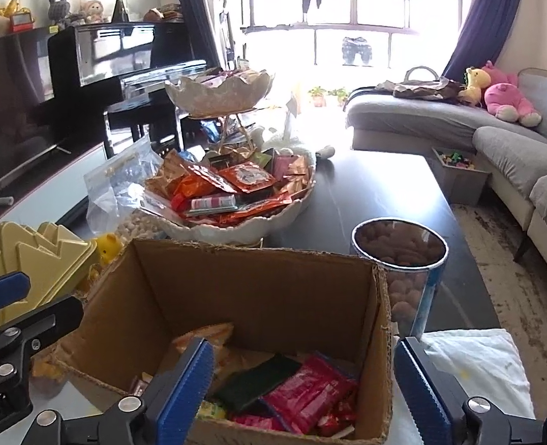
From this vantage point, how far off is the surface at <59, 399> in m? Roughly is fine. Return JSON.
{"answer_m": 0.3}

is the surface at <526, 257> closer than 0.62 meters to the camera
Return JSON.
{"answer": false}

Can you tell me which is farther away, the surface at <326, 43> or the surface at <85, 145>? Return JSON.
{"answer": "surface at <326, 43>"}

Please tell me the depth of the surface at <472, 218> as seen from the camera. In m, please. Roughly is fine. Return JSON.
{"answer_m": 1.3}

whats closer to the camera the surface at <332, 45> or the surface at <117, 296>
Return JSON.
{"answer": "surface at <117, 296>"}

